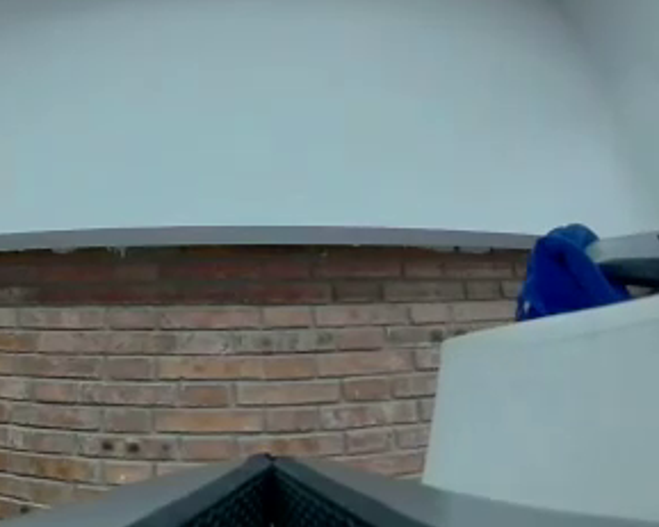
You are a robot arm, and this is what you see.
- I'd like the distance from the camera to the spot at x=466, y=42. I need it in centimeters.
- About 117.7 cm
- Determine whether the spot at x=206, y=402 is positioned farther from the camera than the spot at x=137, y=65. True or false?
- False
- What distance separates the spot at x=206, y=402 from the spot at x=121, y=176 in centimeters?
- About 56.0 cm
